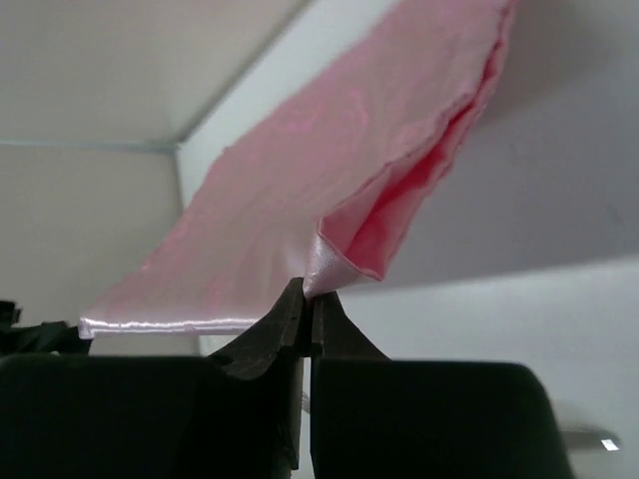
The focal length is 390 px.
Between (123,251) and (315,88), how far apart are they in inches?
25.17

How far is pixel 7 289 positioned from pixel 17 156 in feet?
0.895

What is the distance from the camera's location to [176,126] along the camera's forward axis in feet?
2.789

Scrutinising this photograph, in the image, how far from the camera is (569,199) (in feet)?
0.949

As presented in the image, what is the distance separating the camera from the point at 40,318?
77.7 cm

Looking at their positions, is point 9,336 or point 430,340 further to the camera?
point 9,336

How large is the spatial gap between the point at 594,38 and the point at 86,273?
93.5 centimetres

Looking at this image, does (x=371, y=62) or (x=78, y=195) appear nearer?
(x=371, y=62)

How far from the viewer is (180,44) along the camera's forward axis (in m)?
0.567

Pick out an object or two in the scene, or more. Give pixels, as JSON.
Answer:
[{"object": "shiny pink satin cloth", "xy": [329, 180]}]

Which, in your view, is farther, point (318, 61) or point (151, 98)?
point (151, 98)

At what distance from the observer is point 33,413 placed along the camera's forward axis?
31mm

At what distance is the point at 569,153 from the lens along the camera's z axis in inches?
11.33

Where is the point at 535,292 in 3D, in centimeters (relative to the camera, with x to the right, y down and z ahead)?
(16.8, 4.6, 31.5)

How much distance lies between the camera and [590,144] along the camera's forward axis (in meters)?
0.278

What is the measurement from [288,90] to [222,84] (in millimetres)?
197

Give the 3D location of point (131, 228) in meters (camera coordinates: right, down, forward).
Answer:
(-0.461, -0.020, 0.911)

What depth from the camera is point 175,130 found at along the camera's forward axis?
0.869 metres
